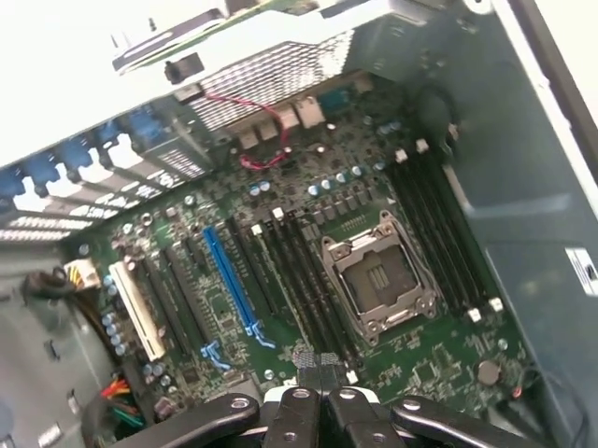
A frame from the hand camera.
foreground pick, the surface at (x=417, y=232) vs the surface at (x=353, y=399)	The surface at (x=353, y=399).
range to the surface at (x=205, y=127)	27.1 cm.
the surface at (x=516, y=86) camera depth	19.3 cm.
